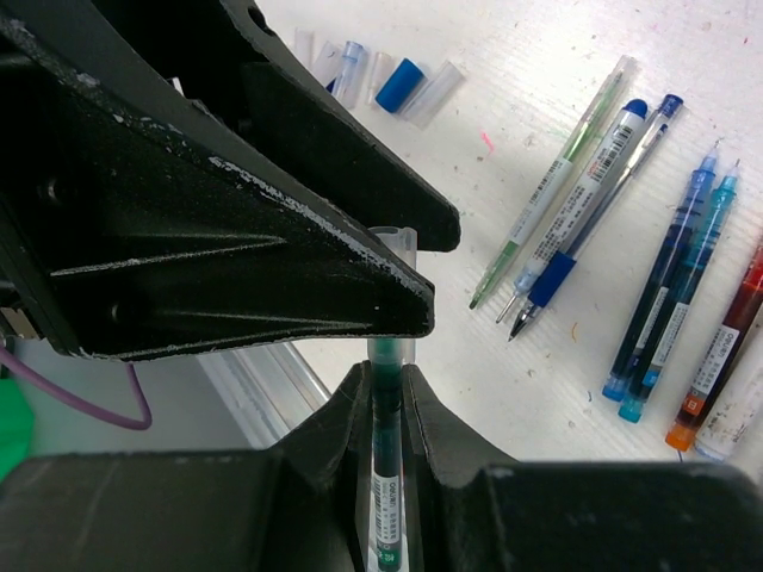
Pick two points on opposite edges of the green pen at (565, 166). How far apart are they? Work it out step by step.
Physical size ≈ 14.4 cm
Endpoints: (475, 308), (633, 60)
Size in the image = √((633 − 475)² + (308 − 60)²) = 294 px
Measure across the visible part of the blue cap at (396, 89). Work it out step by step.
Physical size ≈ 3.1 cm
Endpoints: (383, 106), (415, 66)
Size in the image = √((415 − 383)² + (106 − 66)²) = 51 px
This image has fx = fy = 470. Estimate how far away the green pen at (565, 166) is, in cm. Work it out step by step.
Depth = focal length × physical size ÷ size in the image = 470 × 14.4 ÷ 294 = 23.0 cm
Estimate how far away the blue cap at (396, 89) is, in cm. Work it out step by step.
Depth = focal length × physical size ÷ size in the image = 470 × 3.1 ÷ 51 = 28.6 cm
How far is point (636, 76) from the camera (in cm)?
21.9
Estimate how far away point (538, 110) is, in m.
0.247
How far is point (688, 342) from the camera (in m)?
0.207
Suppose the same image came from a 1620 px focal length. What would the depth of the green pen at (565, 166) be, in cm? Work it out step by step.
Depth = focal length × physical size ÷ size in the image = 1620 × 14.4 ÷ 294 = 79.3 cm
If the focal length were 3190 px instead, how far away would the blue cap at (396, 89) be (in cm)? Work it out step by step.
Depth = focal length × physical size ÷ size in the image = 3190 × 3.1 ÷ 51 = 193.9 cm
